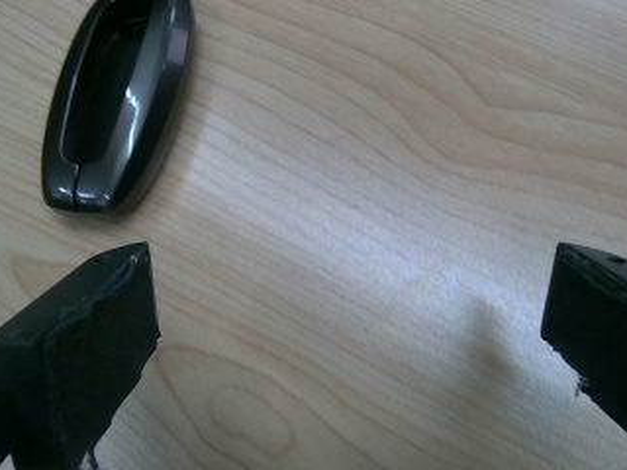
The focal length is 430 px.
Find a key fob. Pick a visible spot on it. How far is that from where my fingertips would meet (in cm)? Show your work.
Where the fingertips would meet: at (344, 259), depth ≈ 11.2 cm
Key fob: at (116, 94), depth ≈ 13.1 cm
Ahead = object depth - fingertip depth = 13.1 - 11.2 = 1.9 cm
Right of the fingertips ≈ -6.9 cm
Down from the fingertips ≈ -5.0 cm
Total distance = sqrt(ahead^2 + right^2 + down^2) = sqrt(1.9^2 + (-6.9)^2 + (-5.0)^2) = 8.7 cm
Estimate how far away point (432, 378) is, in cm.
11.4
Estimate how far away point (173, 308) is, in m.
0.125
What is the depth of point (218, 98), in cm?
14.8
